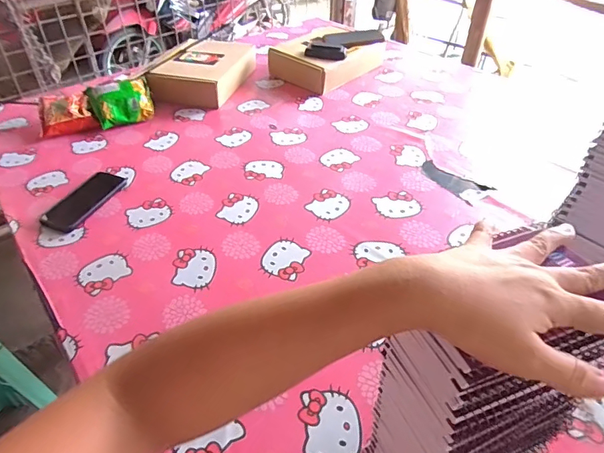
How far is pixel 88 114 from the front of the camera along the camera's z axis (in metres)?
1.015

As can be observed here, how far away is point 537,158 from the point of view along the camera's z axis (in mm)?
944

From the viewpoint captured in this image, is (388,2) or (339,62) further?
(388,2)

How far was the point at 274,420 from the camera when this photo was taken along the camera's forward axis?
52.6 centimetres

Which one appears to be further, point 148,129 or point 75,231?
point 148,129

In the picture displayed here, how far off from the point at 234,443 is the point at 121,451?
0.946 ft

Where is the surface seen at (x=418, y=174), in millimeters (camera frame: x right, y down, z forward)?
(230, -106, 902)

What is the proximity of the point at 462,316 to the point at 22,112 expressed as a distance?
50.90 inches

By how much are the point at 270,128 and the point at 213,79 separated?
194 mm

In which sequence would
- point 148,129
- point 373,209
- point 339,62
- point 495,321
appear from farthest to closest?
point 339,62
point 148,129
point 373,209
point 495,321

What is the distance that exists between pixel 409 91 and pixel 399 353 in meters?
0.985

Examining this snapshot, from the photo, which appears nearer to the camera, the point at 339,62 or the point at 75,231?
the point at 75,231

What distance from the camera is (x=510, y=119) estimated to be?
108.6 centimetres

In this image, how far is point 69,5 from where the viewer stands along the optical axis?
1.165 metres

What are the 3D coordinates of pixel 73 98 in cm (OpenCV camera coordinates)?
(-55.0, -30.8, 102.0)

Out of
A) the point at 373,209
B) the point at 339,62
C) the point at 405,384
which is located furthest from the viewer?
the point at 339,62

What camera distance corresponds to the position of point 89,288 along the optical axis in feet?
2.193

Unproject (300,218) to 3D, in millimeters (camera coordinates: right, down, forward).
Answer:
(-5, -15, 797)

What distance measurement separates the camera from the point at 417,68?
131.2cm

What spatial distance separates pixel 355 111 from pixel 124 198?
59.6 cm

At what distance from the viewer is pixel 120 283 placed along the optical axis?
2.220ft

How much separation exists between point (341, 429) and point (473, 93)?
97.8 cm

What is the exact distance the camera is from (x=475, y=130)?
104.7 cm
